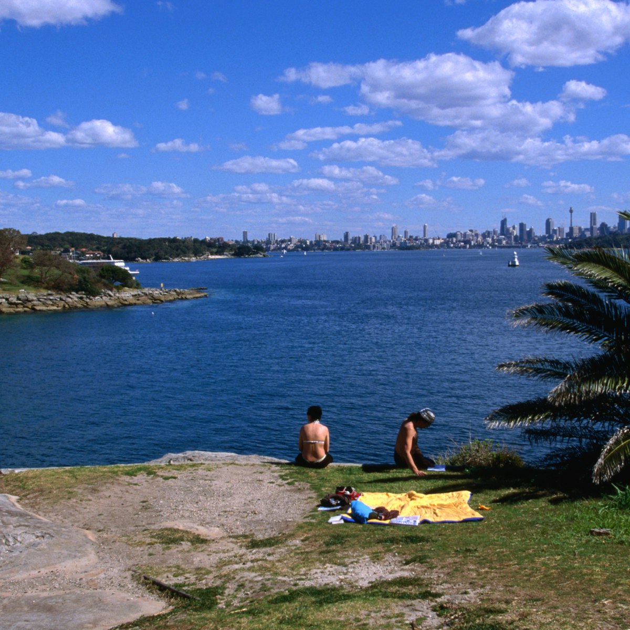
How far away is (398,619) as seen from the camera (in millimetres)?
5969

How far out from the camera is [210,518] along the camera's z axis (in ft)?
33.5

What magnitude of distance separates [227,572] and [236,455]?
24.3 feet

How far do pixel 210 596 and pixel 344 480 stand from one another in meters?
5.29

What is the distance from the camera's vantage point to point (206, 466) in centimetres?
1325

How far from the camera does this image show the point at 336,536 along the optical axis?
351 inches

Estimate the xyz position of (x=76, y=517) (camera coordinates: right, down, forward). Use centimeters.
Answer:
(-366, 310, 1023)

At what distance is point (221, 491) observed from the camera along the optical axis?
11.6 m

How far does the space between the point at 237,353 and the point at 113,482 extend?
3270 centimetres

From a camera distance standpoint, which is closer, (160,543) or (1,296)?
(160,543)

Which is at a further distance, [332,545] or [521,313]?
[521,313]

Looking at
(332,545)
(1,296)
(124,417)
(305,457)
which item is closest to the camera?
(332,545)

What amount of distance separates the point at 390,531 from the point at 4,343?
159ft

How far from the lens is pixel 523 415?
40.0 ft

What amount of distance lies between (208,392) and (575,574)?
89.0 feet

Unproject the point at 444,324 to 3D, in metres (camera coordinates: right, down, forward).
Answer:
(10.71, 0.76, 55.00)

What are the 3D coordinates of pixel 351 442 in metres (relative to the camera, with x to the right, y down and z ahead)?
(1.28, 4.46, 23.38)

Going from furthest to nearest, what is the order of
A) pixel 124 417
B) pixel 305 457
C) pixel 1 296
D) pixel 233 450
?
1. pixel 1 296
2. pixel 124 417
3. pixel 233 450
4. pixel 305 457

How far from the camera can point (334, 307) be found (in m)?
72.8

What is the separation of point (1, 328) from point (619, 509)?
59.7m

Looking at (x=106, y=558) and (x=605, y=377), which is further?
(x=605, y=377)

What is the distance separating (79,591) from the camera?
24.7 feet

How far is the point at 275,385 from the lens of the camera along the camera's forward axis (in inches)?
1319
